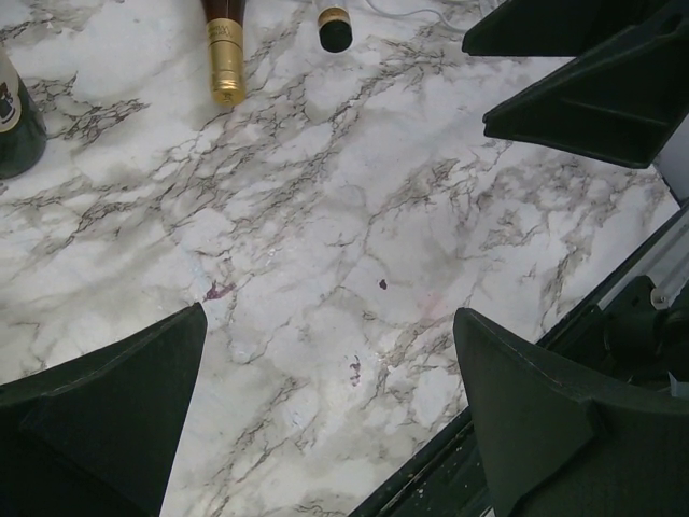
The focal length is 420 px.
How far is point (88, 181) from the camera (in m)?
0.326
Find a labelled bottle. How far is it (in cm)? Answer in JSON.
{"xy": [334, 15], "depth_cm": 35.8}
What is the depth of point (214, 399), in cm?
32.3
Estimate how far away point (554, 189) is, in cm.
50.1
